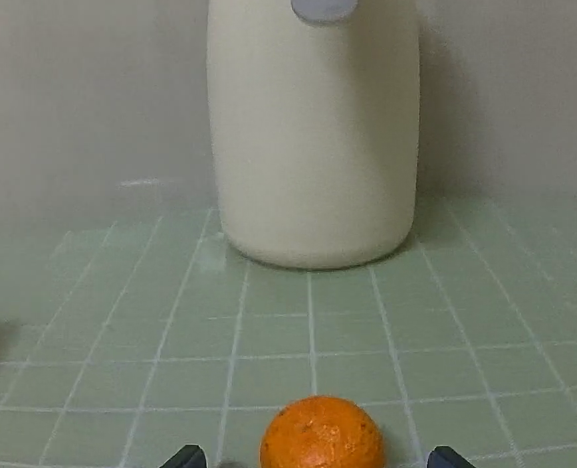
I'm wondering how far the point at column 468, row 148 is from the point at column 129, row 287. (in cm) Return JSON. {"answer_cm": 29.3}
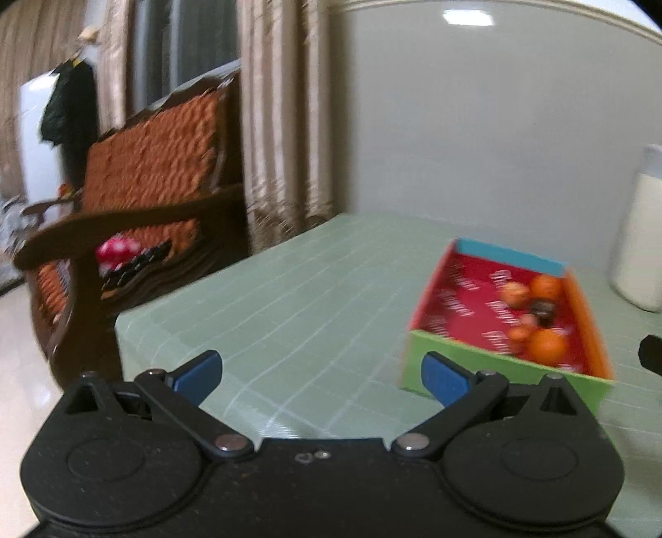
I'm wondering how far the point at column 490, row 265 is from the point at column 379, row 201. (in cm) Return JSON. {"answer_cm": 37.2}
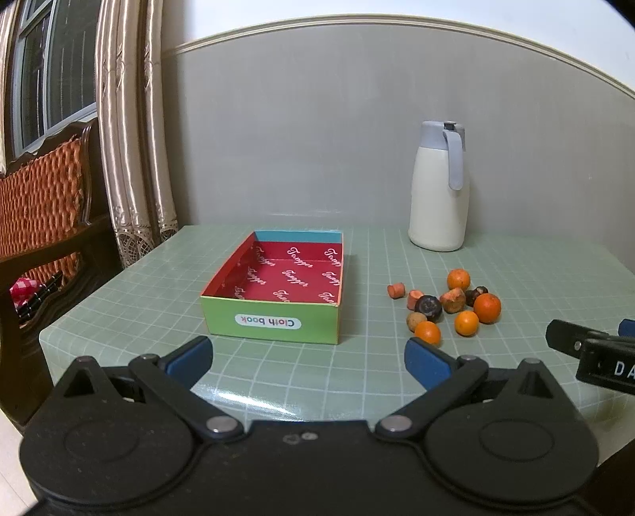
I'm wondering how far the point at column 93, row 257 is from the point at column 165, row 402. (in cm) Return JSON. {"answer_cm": 88.7}
